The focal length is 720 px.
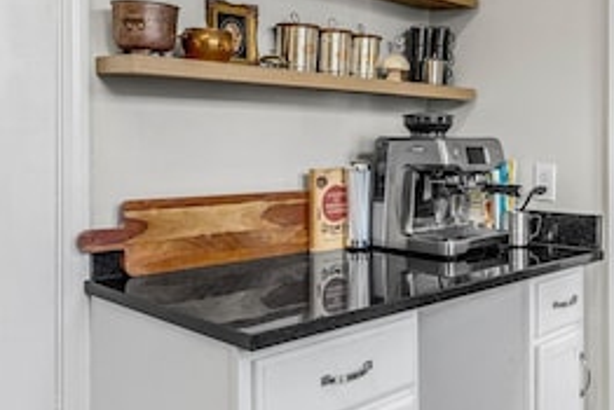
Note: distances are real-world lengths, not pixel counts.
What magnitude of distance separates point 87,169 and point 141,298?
0.37 metres

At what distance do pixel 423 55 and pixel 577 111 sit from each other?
546 mm

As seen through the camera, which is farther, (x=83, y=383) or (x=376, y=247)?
(x=376, y=247)

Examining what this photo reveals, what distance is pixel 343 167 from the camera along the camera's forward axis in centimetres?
221

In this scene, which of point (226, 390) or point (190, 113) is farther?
point (190, 113)

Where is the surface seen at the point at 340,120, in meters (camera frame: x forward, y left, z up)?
(2.25, -0.11, 0.27)

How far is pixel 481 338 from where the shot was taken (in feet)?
6.38

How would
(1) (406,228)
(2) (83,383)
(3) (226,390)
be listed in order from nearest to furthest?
(3) (226,390) < (2) (83,383) < (1) (406,228)

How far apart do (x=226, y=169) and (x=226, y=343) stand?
78 cm

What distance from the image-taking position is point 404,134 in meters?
2.45

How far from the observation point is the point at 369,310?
54.9 inches

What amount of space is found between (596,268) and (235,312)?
1207 mm

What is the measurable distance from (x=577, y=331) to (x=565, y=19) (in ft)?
3.06

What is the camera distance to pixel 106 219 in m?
1.76

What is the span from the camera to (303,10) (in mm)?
2118

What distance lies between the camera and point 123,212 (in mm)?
1756

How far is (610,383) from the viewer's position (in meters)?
2.04

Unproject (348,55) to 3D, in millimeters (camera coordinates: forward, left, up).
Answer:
(2105, -127, 451)

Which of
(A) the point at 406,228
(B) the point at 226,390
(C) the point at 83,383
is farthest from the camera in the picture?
(A) the point at 406,228

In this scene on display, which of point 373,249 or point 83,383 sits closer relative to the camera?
point 83,383

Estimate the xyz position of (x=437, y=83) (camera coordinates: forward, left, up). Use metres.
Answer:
(2.33, -0.44, 0.41)

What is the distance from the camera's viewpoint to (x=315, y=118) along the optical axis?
7.15ft

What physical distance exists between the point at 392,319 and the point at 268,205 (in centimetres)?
63
